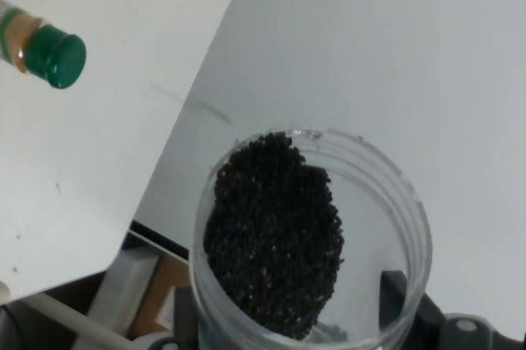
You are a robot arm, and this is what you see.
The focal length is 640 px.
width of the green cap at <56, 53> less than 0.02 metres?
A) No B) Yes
A) No

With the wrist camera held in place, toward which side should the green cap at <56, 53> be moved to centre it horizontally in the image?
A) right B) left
A) right

